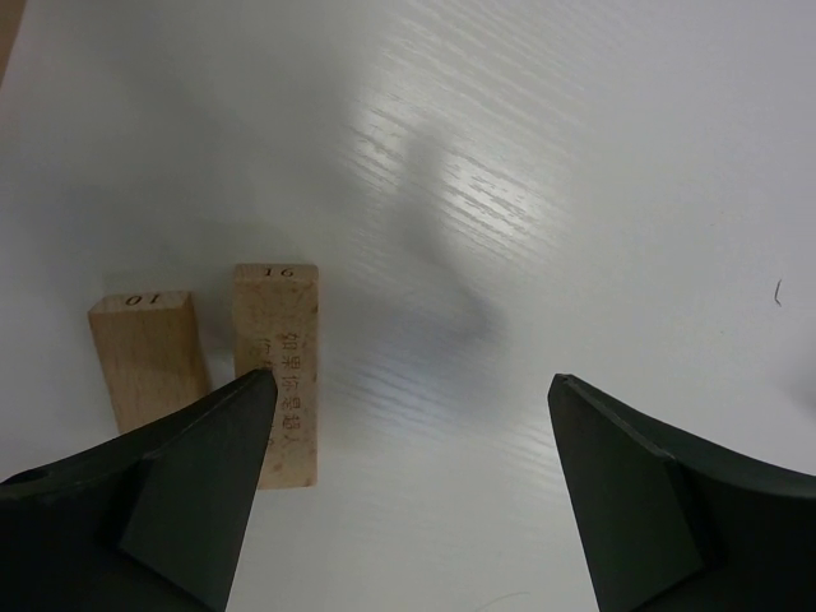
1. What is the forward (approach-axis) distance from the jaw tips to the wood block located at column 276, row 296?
1.6cm.
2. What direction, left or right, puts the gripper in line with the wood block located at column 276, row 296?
Left.
